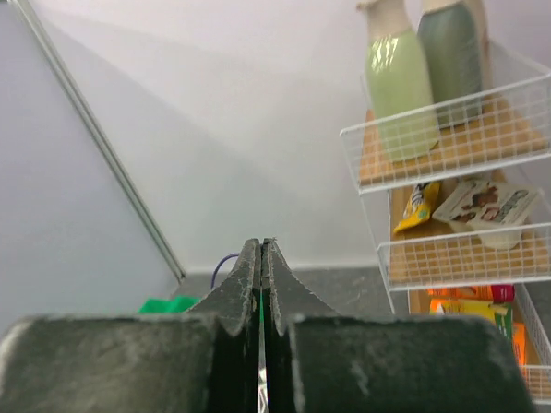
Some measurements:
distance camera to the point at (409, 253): 534 mm
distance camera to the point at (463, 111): 429 mm
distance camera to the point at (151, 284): 1183 mm
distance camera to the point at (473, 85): 451 mm
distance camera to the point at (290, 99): 813 mm
